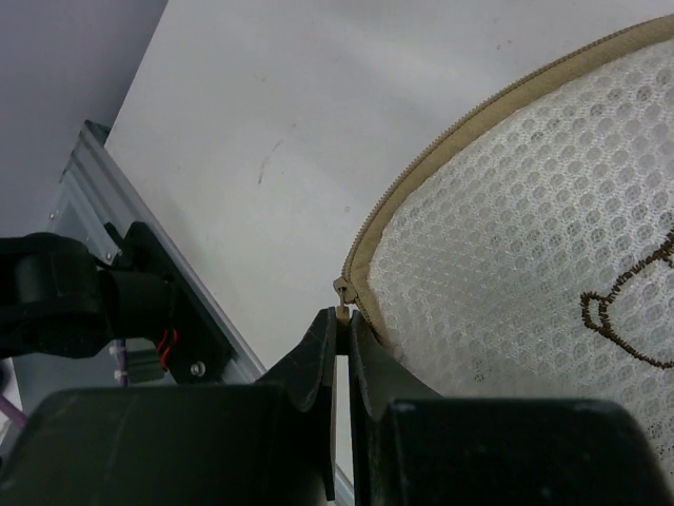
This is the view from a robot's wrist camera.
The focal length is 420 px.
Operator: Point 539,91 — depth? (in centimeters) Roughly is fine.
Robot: approx. 13 cm
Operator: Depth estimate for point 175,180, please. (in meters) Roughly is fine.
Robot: approx. 0.43 m
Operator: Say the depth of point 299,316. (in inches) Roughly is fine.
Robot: approx. 13 in
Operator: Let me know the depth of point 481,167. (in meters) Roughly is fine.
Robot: approx. 0.13 m
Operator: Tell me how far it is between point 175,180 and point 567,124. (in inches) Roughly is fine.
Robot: approx. 15 in
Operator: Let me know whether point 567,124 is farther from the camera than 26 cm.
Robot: no
